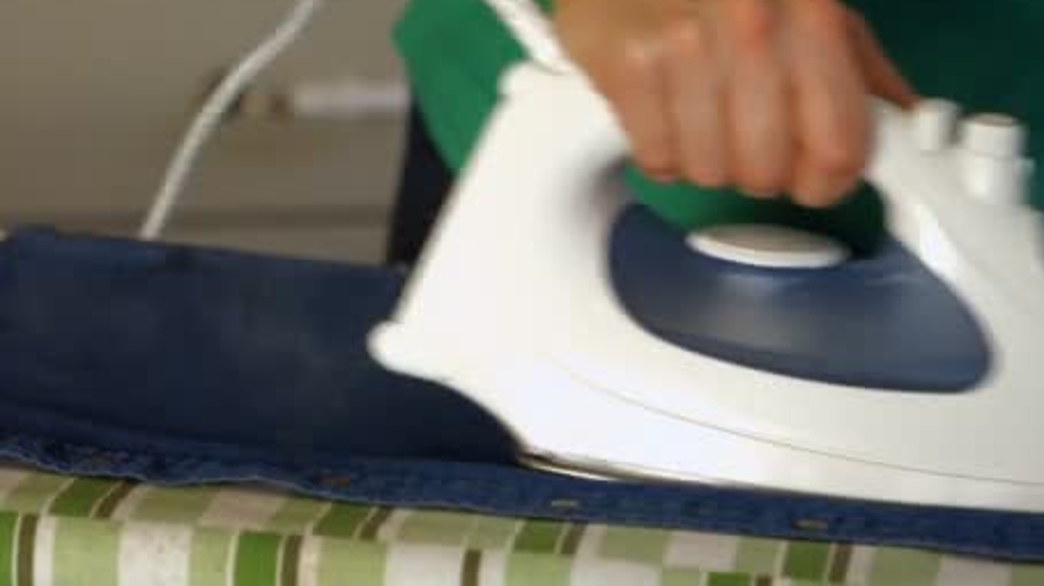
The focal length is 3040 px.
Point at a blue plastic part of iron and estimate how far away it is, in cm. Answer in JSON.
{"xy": [801, 311], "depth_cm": 98.6}
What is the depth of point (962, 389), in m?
0.943
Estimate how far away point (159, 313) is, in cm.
109.2
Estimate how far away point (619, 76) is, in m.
0.894
